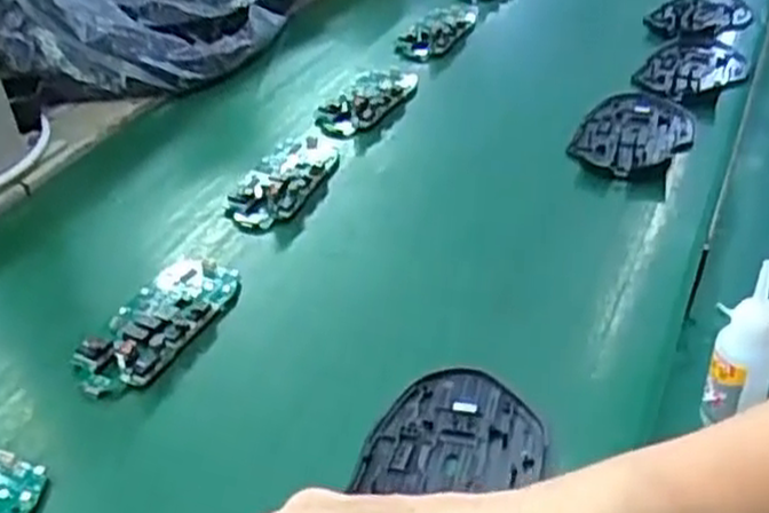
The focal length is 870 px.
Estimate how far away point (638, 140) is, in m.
0.580
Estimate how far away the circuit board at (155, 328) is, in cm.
43.5
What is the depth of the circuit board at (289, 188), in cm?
54.4
